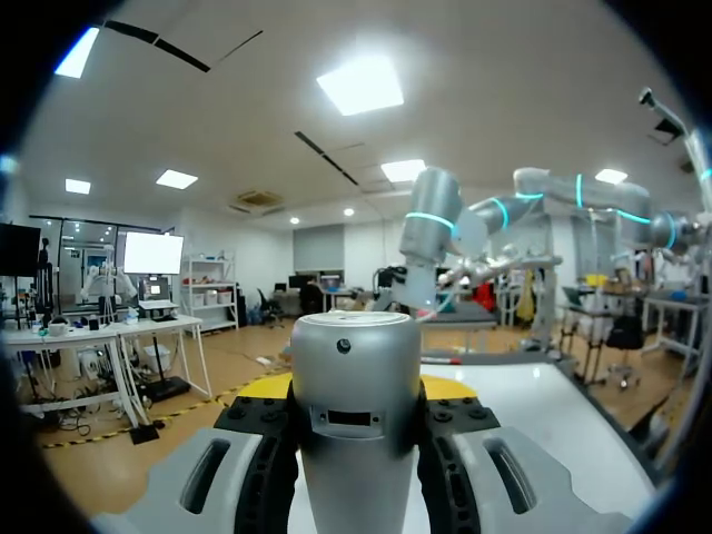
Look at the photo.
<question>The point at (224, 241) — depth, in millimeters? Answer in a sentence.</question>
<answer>Measured from the camera, the point at (224, 241) is 4456 millimeters away.</answer>
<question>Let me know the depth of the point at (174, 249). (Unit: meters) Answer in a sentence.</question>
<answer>The z-distance from the camera to the point at (174, 249) is 1.636 meters.</answer>
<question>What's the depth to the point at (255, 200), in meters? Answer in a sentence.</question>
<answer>Measured from the camera, the point at (255, 200) is 3.986 meters away.</answer>
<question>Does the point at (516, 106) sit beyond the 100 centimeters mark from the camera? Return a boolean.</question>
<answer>True</answer>
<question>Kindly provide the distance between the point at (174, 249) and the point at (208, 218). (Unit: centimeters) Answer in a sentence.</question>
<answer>Between the point at (174, 249) and the point at (208, 218), the distance is 303.8 centimeters.</answer>
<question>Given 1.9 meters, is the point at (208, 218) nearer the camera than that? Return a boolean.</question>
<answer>False</answer>
